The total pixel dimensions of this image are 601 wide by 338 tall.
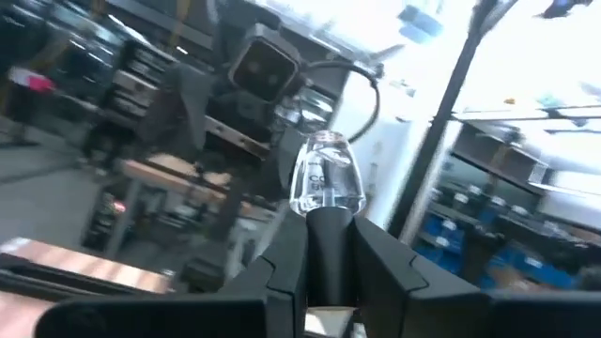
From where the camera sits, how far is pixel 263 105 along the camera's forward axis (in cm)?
25.9

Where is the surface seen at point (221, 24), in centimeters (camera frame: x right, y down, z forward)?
(-7.6, -13.8, 28.3)

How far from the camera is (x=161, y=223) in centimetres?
274.0

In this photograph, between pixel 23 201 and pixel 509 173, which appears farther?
pixel 509 173

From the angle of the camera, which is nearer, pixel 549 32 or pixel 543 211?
pixel 549 32

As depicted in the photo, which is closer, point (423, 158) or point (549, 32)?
point (423, 158)

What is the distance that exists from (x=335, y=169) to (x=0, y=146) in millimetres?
4983

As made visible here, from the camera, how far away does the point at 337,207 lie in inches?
4.05

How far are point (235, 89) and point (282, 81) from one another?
3.9 cm

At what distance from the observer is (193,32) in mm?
4459

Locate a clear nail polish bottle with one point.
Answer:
(324, 176)

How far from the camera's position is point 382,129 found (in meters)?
5.083

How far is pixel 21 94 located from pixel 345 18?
424.3cm

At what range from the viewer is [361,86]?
5044 millimetres

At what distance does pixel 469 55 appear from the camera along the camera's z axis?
2.211 feet

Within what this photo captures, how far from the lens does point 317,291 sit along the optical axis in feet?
0.299

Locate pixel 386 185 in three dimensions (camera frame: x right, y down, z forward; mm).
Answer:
(1338, 219, 4856)

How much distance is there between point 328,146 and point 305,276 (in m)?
0.050
